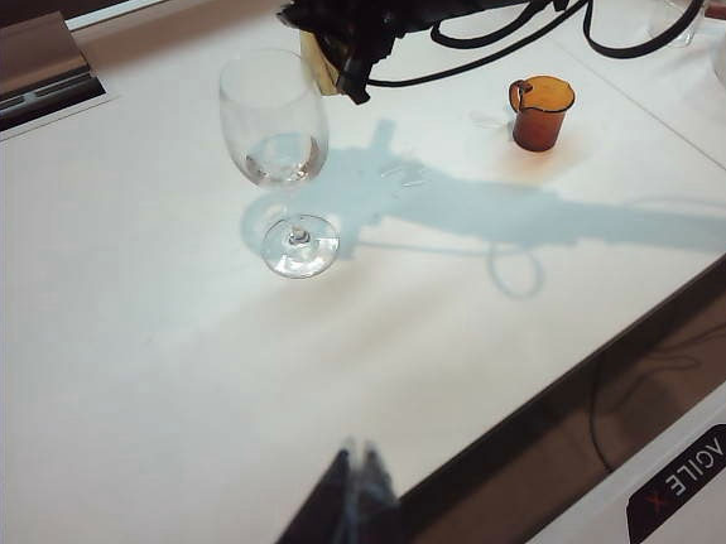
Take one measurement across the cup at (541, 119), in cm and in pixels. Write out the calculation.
Actual span ≈ 8.0 cm
Edge pixels: (541, 76), (541, 150)
Span in the image = 150 − 76 = 74 px
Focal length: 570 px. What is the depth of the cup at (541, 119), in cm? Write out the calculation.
Depth = focal length × actual span ÷ span in the image = 570 × 8.0 ÷ 74 = 61.6 cm
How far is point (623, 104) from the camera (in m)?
0.699
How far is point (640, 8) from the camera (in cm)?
81.8
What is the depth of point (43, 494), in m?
0.425
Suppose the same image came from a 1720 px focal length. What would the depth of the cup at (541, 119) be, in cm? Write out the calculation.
Depth = focal length × actual span ÷ span in the image = 1720 × 8.0 ÷ 74 = 185.9 cm
